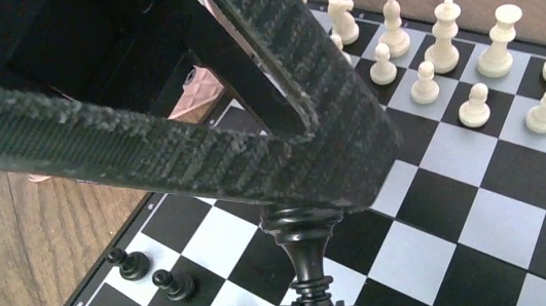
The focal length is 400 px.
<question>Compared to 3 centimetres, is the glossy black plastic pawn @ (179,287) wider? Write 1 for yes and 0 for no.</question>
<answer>0</answer>
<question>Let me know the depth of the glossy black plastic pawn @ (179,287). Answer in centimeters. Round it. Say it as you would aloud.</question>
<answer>twenty centimetres</answer>
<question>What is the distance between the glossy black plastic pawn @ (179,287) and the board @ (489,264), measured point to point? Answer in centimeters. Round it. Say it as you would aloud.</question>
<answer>fifteen centimetres</answer>
